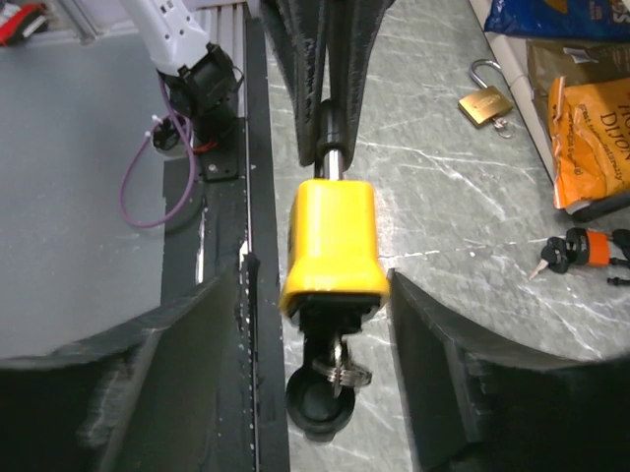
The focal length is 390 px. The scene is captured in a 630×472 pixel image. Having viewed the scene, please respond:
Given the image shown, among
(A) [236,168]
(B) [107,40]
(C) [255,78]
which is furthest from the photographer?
(B) [107,40]

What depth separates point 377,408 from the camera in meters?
0.44

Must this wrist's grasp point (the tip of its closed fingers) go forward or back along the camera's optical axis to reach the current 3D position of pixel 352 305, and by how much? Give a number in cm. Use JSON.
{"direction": "back", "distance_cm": 4.7}

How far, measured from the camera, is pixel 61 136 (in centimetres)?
63.4

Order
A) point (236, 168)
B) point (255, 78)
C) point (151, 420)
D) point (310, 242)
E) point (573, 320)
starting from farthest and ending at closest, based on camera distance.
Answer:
point (255, 78), point (236, 168), point (573, 320), point (310, 242), point (151, 420)

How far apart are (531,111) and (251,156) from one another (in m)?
0.42

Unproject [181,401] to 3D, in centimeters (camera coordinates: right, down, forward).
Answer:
(-3.6, 4.3, 9.8)

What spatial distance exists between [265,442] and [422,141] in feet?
1.51

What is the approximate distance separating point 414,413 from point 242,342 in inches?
15.81

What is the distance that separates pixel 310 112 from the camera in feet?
0.44

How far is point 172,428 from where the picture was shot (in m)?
0.09

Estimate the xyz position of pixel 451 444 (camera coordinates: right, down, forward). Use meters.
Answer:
(0.026, 0.042, 0.076)

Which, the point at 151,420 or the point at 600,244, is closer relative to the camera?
the point at 151,420

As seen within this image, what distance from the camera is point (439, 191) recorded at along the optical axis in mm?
547

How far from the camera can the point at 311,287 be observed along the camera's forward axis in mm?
97

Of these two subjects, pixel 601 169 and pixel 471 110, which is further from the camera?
pixel 471 110

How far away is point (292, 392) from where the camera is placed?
11.7cm

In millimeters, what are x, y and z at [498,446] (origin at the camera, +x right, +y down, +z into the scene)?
(28, 34, 61)

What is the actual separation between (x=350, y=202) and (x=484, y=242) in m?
0.45

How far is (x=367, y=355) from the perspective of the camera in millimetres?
463

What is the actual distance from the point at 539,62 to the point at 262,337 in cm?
55.5

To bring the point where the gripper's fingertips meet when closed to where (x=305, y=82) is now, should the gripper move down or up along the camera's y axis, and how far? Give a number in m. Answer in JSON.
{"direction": "up", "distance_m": 0.070}

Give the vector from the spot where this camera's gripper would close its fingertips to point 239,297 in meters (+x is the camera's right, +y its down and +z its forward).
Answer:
(-0.102, 0.064, 0.353)

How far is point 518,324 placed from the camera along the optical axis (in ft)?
1.53

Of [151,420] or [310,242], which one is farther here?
[310,242]

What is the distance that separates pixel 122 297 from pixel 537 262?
1.791 ft

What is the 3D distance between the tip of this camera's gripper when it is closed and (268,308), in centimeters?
36.4
